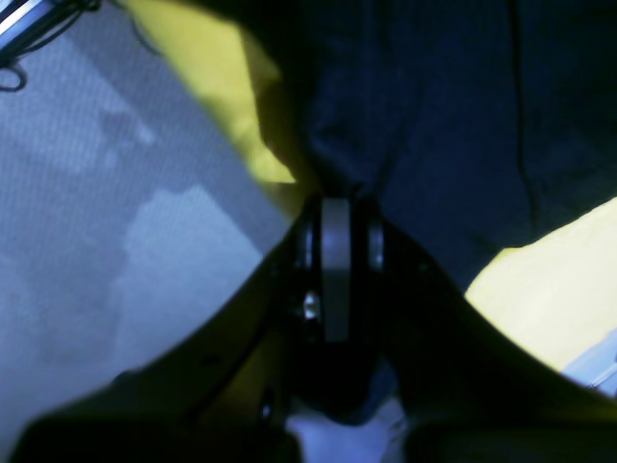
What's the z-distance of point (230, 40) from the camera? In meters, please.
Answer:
0.102 m
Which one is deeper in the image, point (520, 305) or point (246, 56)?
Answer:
Point (520, 305)
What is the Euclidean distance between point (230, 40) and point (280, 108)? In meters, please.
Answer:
0.023 m
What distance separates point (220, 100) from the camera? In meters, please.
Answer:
0.108 m
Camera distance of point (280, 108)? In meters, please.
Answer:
0.111 m
